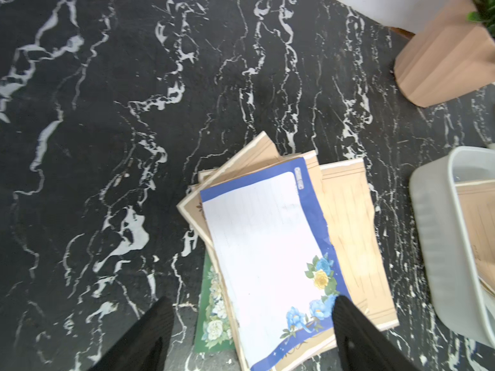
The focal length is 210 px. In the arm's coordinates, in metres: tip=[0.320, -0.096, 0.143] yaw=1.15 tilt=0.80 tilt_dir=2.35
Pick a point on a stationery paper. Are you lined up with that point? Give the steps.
Stationery paper: pixel (276, 257)
Going straight down, the gripper lands at: (207, 275)
Error right in the image ≈ 0.066 m
Error up in the image ≈ 0.016 m
Image right, in the arm's axes = (cos(yaw), sin(yaw)) = (cos(1.15), sin(1.15)) = (0.408, 0.913)
Image up, in the arm's axes = (-sin(yaw), cos(yaw)) = (-0.913, 0.408)
Move = error right · image right + error up · image up = 0.066 · (0.408, 0.913) + 0.016 · (-0.913, 0.408) = (0.012, 0.067) m
Target = tip + move = (0.320, -0.096) + (0.012, 0.067) = (0.332, -0.029) m
Length of the move = √(0.012² + 0.067²) = 0.068 m
Lined up (within 0.02 m)? 0.068 ≥ 0.02, so no
